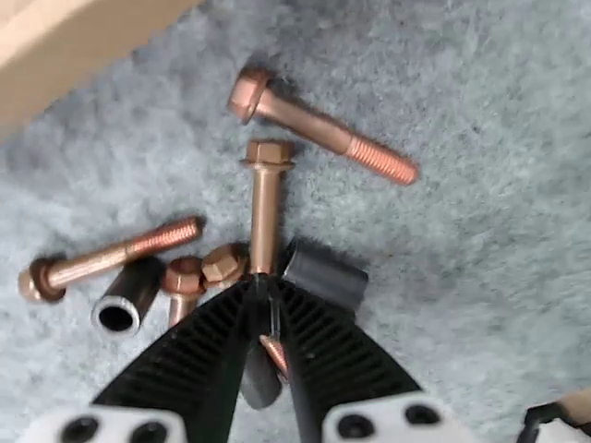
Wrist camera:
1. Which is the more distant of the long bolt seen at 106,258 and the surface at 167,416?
long bolt seen at 106,258
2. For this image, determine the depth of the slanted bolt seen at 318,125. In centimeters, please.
15.6
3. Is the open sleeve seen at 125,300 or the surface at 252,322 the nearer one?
surface at 252,322
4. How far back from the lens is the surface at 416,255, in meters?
0.184
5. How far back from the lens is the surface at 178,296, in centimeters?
17.3
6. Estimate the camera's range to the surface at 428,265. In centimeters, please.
18.6
